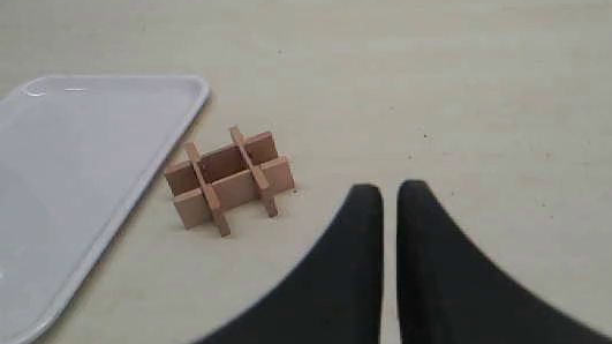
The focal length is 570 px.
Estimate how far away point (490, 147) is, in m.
0.395
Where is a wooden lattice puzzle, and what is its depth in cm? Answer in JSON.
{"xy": [244, 171], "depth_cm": 37.3}
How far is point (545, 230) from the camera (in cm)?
33.3
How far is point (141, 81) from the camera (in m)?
0.515
